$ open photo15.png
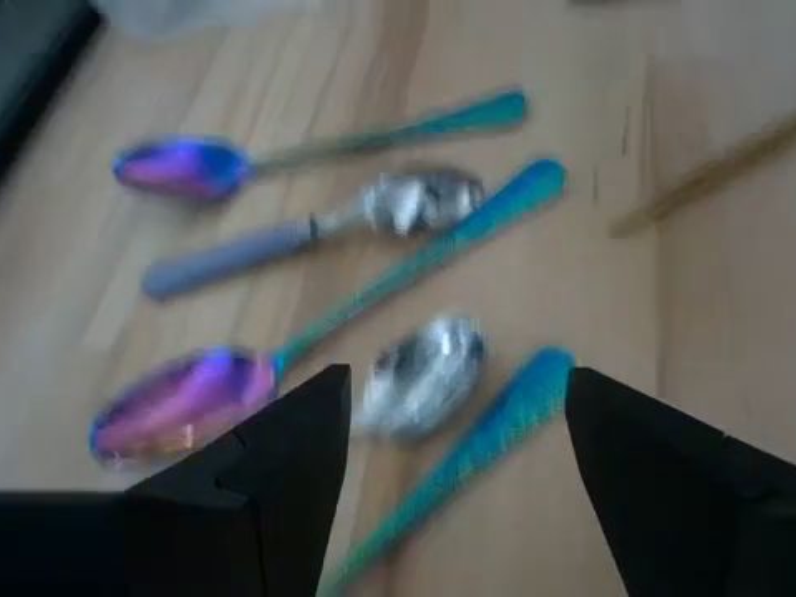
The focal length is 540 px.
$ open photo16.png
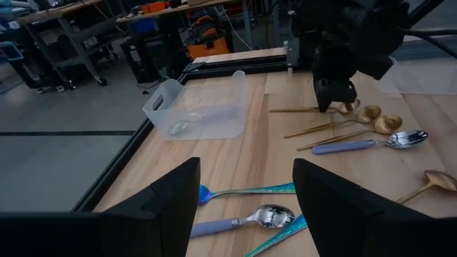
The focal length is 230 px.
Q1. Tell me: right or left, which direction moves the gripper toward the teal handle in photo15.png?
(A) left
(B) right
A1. B

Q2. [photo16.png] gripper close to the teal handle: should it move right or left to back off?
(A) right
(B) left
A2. B

